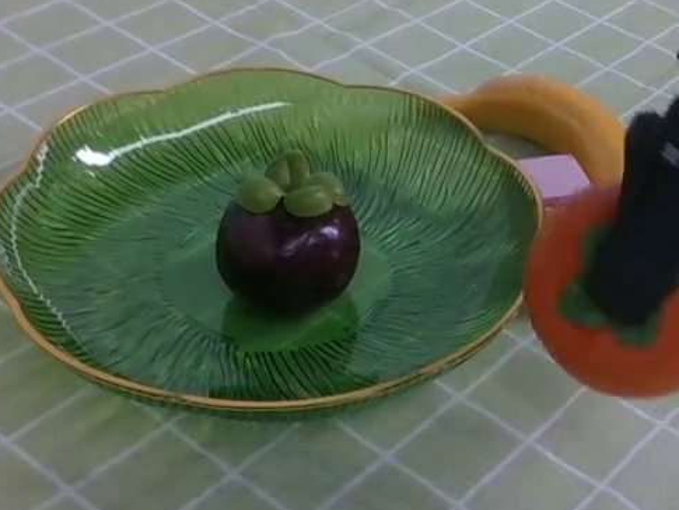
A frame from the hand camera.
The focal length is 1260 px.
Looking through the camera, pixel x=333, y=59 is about 29 inches away.
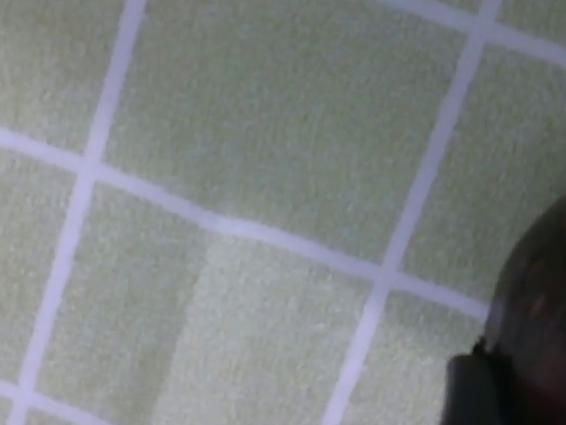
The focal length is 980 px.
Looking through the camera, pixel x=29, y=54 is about 6 inches away.
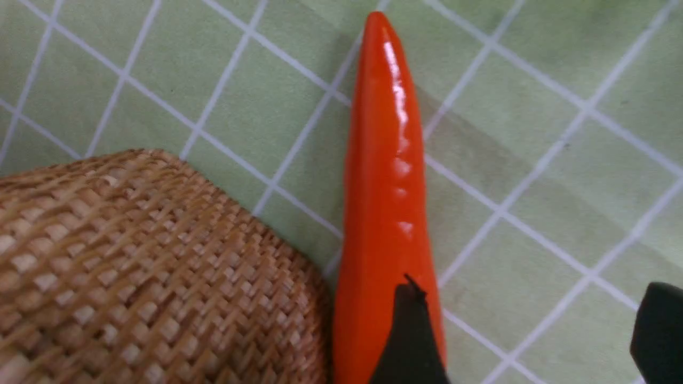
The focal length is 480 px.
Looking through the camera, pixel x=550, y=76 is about 7 inches away.
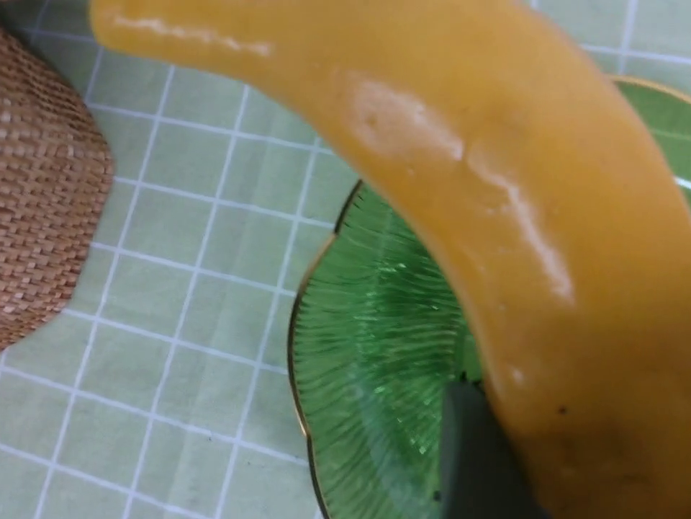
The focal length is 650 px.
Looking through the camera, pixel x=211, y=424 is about 13 inches away.
